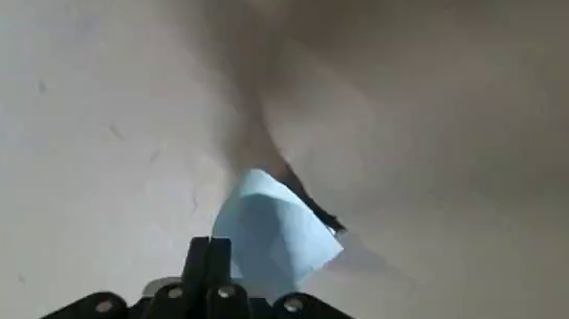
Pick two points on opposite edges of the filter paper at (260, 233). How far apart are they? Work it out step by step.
Actual size ≈ 5.0 cm
Opposite edges: (226, 200), (306, 278)
Size in pixels = √((306 - 226)² + (278 - 200)²) = 112 px
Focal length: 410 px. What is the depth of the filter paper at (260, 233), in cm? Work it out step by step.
Distance = focal length × actual size / size in pixels = 410 × 5.0 / 112 = 18.3 cm
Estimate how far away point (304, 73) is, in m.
0.154
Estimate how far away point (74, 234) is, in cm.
20.5
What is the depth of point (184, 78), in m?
0.161
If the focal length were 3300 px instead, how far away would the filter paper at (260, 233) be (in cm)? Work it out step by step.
Distance = focal length × actual size / size in pixels = 3300 × 5.0 / 112 = 147.3 cm
